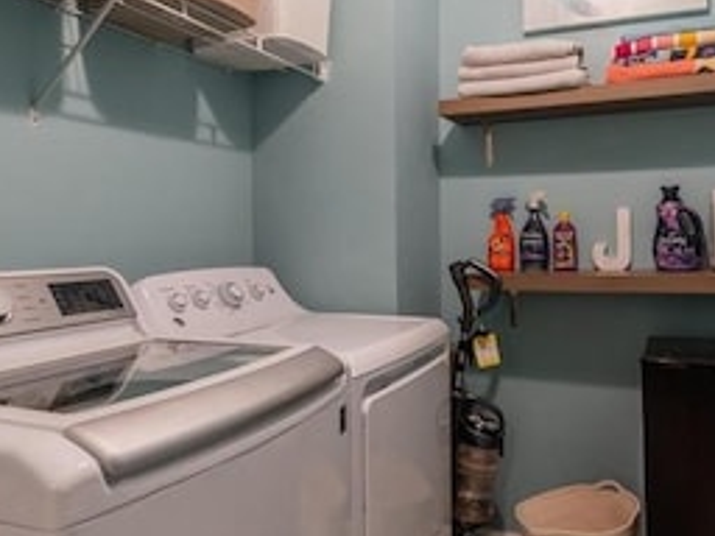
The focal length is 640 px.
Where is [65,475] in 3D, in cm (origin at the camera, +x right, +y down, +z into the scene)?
(-30, 21, 72)

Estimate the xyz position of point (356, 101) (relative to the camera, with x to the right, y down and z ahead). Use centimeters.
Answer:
(1, -58, 213)

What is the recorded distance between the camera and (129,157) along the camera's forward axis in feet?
6.14

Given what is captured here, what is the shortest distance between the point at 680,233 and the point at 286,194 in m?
1.33

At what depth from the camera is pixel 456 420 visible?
217 cm

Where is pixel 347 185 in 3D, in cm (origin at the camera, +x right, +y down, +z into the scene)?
(-2, -29, 215)

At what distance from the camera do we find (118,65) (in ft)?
5.98

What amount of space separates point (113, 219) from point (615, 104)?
1.57m

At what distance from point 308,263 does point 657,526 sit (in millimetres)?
1329

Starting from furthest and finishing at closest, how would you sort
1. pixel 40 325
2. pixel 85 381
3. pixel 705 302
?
pixel 705 302
pixel 40 325
pixel 85 381

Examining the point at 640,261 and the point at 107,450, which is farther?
the point at 640,261

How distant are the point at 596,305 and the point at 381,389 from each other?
109cm

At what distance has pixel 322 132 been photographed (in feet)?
7.21

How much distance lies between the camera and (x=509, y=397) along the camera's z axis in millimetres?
2344

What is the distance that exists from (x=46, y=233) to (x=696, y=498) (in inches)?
71.4

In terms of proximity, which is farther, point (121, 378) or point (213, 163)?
point (213, 163)

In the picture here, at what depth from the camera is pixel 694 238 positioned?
1.92 metres

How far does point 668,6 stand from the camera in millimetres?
2034

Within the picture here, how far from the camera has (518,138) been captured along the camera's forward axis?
7.46 ft

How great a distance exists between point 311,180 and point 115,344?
102 cm

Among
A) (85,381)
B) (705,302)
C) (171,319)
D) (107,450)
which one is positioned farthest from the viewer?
(705,302)

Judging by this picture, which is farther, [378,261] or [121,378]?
[378,261]

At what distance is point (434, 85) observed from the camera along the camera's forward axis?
2362mm
